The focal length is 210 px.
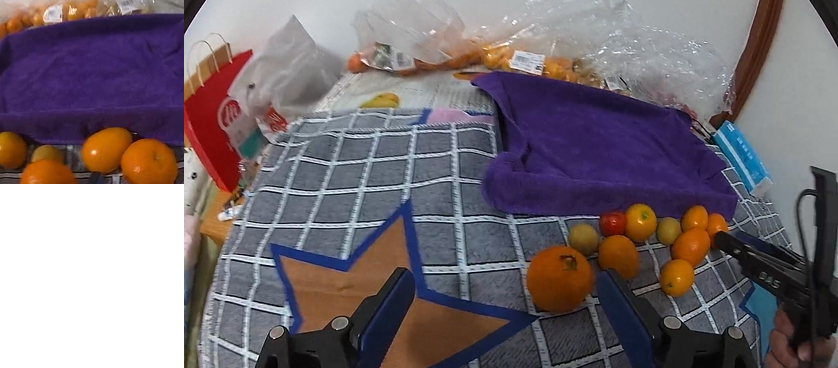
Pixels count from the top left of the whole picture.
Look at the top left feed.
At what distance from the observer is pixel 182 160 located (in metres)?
0.143

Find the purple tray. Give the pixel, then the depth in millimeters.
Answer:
[107, 114], 155 millimeters

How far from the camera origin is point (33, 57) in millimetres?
327

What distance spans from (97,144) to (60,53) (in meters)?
0.200

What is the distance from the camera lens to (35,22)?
1.492 feet

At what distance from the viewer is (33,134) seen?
7.06 inches

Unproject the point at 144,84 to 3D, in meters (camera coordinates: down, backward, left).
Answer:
(-0.008, -0.216, -0.056)

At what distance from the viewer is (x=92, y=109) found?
0.523 feet

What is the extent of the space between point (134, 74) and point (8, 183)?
0.177m

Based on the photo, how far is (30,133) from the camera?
0.180 metres

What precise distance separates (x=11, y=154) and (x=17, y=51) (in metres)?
0.227

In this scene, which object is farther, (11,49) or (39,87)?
(11,49)

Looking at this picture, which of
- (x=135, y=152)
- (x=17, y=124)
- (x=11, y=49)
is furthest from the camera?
(x=11, y=49)

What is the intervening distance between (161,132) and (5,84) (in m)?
0.228

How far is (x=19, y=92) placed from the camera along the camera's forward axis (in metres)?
0.260

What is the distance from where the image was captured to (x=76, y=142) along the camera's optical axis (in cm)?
17.5

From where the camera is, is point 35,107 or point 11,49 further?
point 11,49

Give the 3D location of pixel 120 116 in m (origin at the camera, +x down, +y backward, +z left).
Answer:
(0.019, -0.154, -0.022)
